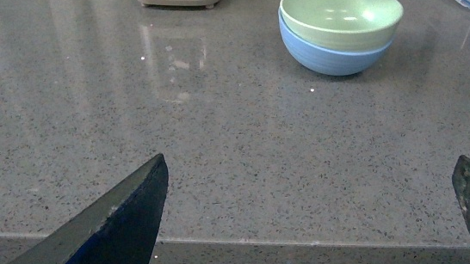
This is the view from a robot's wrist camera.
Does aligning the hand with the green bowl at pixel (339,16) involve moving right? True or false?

true

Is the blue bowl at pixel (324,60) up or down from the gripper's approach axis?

down

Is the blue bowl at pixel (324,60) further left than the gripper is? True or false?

false

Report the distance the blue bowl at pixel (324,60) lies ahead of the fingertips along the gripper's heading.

26.4 cm

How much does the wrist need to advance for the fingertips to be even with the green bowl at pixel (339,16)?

36.9 cm

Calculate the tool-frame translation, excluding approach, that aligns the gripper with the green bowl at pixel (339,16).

right 7.7 cm, then down 6.8 cm

